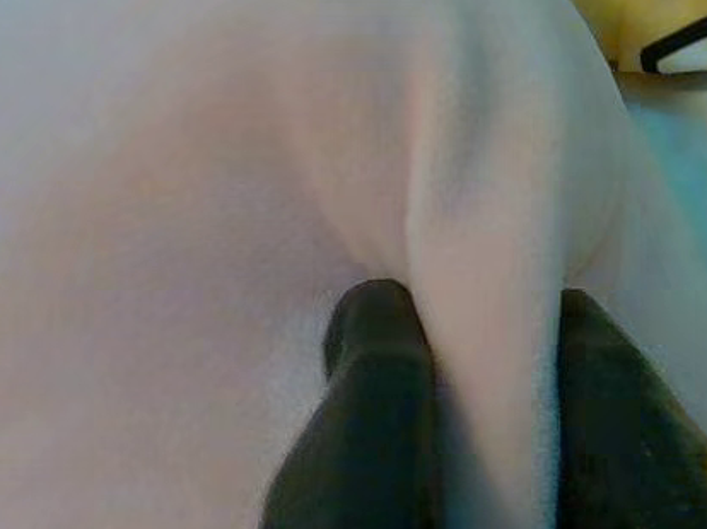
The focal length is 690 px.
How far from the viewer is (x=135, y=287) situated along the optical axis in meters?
0.116

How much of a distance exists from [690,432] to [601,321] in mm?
18

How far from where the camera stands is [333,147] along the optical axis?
103 mm

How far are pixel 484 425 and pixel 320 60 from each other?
0.062 metres

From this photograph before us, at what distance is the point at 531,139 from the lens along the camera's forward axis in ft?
0.289

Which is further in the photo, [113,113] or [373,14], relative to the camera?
[113,113]

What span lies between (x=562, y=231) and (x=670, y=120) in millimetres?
146

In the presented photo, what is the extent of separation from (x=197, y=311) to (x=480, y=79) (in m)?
0.056

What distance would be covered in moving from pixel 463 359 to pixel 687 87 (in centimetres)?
16.9

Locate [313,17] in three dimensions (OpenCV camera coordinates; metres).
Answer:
(-0.006, -0.038, 0.108)

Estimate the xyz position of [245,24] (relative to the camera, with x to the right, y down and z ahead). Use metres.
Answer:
(-0.018, -0.039, 0.116)

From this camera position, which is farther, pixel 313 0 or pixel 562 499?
pixel 313 0

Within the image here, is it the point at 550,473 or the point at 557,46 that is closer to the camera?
the point at 550,473

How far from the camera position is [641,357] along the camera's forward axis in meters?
0.070

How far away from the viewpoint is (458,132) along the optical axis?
0.089 metres

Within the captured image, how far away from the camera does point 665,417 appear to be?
0.204 ft

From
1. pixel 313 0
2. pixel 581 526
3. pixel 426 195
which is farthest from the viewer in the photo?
pixel 313 0

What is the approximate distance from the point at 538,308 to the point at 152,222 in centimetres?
6.8

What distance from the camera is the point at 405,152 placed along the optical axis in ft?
0.316

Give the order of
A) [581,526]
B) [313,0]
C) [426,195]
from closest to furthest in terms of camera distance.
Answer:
[581,526], [426,195], [313,0]

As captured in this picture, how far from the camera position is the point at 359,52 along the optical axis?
10.2cm

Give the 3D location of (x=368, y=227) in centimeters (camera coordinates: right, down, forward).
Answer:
(0.2, -0.5, 10.0)

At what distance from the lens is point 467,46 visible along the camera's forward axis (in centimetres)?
9.6
